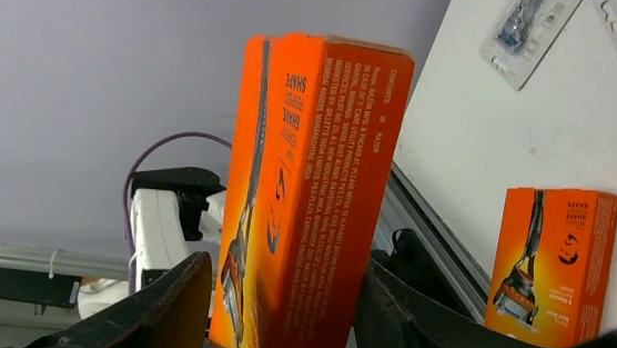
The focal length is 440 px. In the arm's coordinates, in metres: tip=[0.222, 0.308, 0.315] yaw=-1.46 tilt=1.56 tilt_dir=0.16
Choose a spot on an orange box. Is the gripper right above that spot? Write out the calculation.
Orange box: at (557, 234)
Going straight down, the gripper lands: right of the picture
Gap right in the picture ≈ -0.112 m
Gap up in the picture ≈ 0.128 m
Picture right, in the arm's axes = (cos(yaw), sin(yaw)) = (cos(-1.46), sin(-1.46)) = (0.111, -0.994)
Picture up, in the arm's axes = (-sin(yaw), cos(yaw)) = (0.994, 0.111)
Move = gap right × picture right + gap up × picture up = -0.112 × (0.111, -0.994) + 0.128 × (0.994, 0.111) = (0.115, 0.126) m
Target = tip + move = (0.222, 0.308) + (0.115, 0.126) = (0.337, 0.434) m
Distance to move = √(0.115² + 0.126²) = 0.171 m
Lined up (within 0.02 m)? 0.171 ≥ 0.02, so no
